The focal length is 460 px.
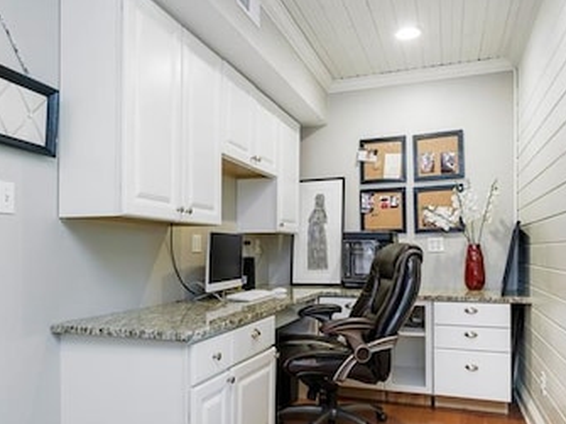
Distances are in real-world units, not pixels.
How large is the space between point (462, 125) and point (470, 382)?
1925 mm

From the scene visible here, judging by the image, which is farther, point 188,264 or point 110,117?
point 188,264

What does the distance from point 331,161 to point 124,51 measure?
2472mm

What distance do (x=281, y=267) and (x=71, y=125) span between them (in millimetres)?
2406

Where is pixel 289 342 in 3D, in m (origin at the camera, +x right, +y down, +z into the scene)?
(0.04, 0.80, 2.77)

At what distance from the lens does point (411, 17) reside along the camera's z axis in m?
2.99

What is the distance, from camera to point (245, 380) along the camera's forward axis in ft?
6.73

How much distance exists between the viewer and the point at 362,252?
368 centimetres

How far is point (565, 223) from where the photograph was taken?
2106 mm

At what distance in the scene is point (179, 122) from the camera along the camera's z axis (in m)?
2.18

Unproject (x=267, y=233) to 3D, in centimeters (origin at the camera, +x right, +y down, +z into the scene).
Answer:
(-13, 19, 372)

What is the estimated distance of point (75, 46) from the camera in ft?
6.30

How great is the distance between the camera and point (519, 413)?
2.99 m

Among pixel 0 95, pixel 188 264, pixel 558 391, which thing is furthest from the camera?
pixel 188 264

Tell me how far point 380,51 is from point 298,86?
0.71 metres

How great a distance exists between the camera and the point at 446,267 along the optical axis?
365 centimetres

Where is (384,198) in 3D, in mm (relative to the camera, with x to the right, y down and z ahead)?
(821, -98, 3858)

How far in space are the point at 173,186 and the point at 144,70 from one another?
51 centimetres

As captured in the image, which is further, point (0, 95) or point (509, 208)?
point (509, 208)

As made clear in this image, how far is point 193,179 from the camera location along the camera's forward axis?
2.26m

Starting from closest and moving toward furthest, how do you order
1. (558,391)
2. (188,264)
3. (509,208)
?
1. (558,391)
2. (188,264)
3. (509,208)

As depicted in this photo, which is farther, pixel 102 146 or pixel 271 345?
pixel 271 345

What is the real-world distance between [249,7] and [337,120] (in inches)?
70.3
